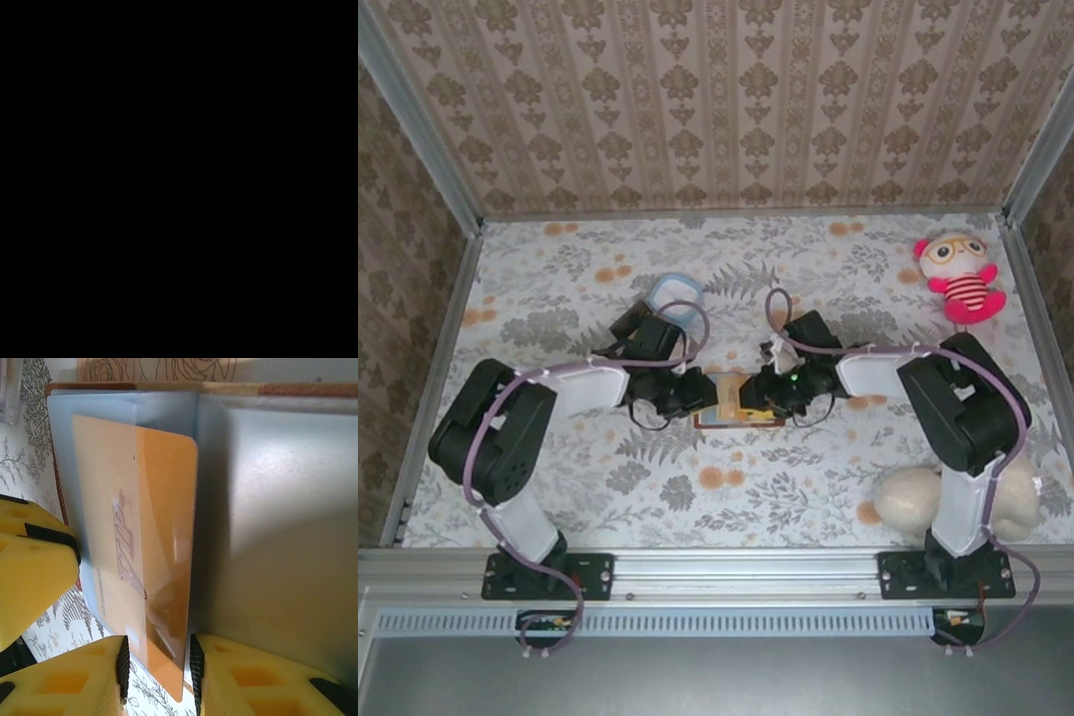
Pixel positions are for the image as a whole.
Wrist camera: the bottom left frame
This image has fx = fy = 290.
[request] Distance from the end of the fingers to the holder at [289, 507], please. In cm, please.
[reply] 5.8 centimeters
